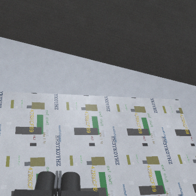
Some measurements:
Query: Say the depth of the spot at pixel column 130, row 187.
Result: approximately 236 mm
Query: Can you estimate how far the spot at pixel column 130, row 187 is from the spot at pixel column 104, row 157?
Result: approximately 40 mm
Query: Need depth of the spot at pixel column 100, row 66 from the camera.
Result: approximately 310 mm
Query: What distance separates the spot at pixel column 172, row 123 from the camera?
Result: approximately 297 mm
Query: Which object lies further away from the lens, the spot at pixel column 6, row 12 or the spot at pixel column 170, row 71?
Result: the spot at pixel column 170, row 71
Query: Which of the two, the spot at pixel column 104, row 157 or the spot at pixel column 61, row 2, is further from the camera?
Result: the spot at pixel column 61, row 2
Query: How far is the spot at pixel column 172, row 123 away from the spot at pixel column 100, row 66?
Result: approximately 121 mm
